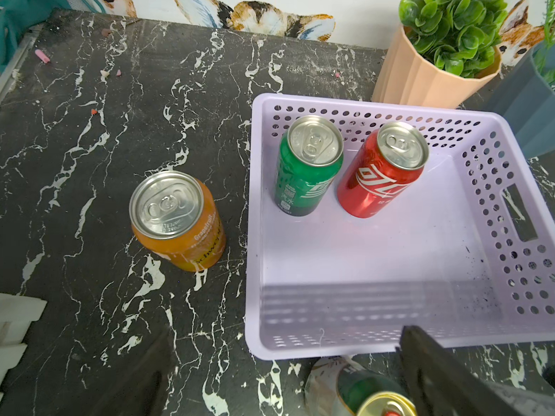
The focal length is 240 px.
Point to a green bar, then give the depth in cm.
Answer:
There isn't a green bar in this view.
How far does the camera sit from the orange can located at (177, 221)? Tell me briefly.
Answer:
Along the camera's viewing axis, the orange can located at (177, 221) is 18.4 cm out.
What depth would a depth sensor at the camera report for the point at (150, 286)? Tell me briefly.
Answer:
The distance between the lens and the point at (150, 286) is 27.2 cm.
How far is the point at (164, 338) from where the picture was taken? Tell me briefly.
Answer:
Looking through the camera, the point at (164, 338) is about 8.8 cm away.
